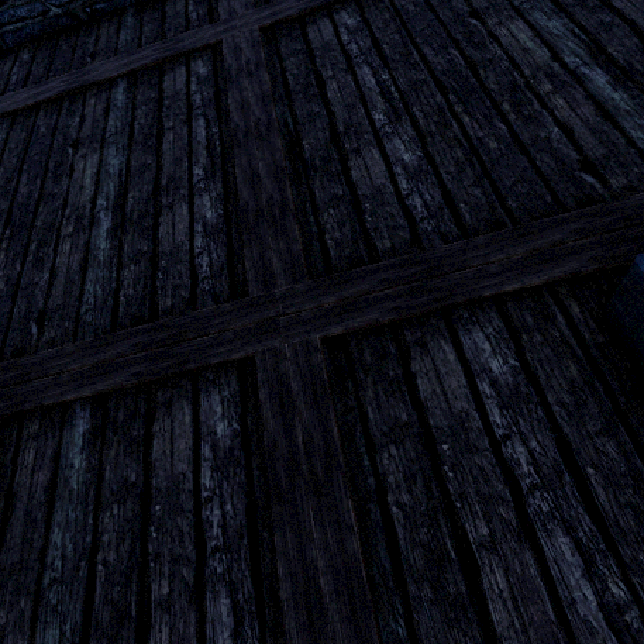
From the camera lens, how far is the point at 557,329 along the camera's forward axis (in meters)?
1.90

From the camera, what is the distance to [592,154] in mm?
2364

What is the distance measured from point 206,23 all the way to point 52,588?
170 inches

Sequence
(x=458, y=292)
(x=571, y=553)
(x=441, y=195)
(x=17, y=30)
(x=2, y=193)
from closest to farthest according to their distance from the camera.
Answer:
(x=571, y=553) → (x=458, y=292) → (x=441, y=195) → (x=2, y=193) → (x=17, y=30)

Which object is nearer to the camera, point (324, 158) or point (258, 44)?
point (324, 158)

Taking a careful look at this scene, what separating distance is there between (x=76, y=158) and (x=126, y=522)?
272 centimetres

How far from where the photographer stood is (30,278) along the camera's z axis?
271cm

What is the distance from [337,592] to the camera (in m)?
1.49

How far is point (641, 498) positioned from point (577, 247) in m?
1.05

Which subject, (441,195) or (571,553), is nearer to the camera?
(571,553)

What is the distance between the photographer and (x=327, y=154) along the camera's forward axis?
277cm

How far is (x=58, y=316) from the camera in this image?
2486 millimetres

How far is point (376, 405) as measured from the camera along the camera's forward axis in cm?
186

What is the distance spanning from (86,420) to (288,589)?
48.9 inches

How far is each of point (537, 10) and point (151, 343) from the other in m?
3.22

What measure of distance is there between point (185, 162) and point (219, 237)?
0.79 meters

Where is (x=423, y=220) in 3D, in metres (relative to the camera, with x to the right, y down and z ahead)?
(0.51, -0.51, 2.35)

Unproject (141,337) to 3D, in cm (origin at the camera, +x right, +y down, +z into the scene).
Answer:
(-92, 8, 225)

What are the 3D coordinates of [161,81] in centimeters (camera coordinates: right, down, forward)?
(-130, -192, 368)

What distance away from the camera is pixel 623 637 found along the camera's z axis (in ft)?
4.37

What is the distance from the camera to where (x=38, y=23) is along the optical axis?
4.57 metres

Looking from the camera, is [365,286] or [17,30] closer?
[365,286]

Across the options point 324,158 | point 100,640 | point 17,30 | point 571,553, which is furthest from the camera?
point 17,30
